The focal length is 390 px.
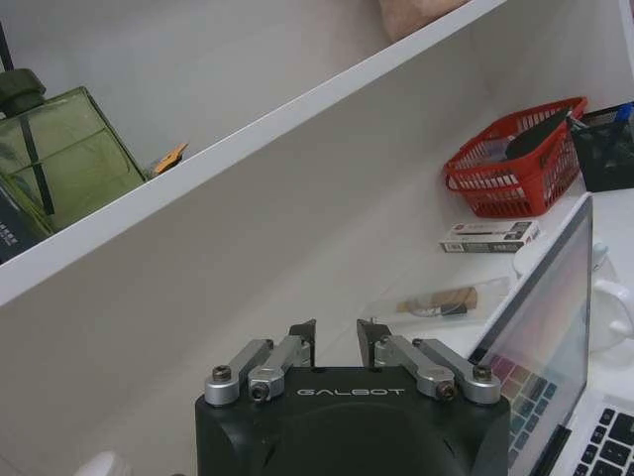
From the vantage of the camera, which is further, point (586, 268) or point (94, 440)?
point (94, 440)

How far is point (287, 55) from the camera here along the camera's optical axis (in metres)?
0.55

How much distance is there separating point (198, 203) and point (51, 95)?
7.35 inches

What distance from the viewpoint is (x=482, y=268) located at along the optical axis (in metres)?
0.60

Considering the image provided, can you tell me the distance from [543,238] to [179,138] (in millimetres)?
533

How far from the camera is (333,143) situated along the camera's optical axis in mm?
599

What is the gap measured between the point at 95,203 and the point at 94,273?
0.14m

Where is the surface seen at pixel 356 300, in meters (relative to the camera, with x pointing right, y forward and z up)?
(0.062, 0.635, -0.093)

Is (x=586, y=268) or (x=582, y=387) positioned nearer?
(x=586, y=268)

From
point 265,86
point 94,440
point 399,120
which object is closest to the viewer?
point 94,440

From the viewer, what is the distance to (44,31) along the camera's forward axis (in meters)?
0.40

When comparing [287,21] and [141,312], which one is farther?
[287,21]

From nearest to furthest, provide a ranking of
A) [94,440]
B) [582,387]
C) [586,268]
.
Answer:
[586,268] < [582,387] < [94,440]

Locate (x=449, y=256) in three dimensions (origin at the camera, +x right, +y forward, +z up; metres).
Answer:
(0.227, 0.672, -0.022)

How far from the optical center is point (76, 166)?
1.039 ft

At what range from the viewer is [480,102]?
801mm

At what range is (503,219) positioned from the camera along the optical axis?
0.69 metres

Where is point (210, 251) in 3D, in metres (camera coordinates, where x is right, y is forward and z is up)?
(-0.138, 0.502, -0.010)

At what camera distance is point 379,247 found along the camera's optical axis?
0.66 meters

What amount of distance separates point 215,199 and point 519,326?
0.39 meters

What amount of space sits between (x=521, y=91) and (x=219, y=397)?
846mm

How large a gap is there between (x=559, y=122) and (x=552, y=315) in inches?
20.90

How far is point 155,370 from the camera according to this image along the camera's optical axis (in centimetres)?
47.0
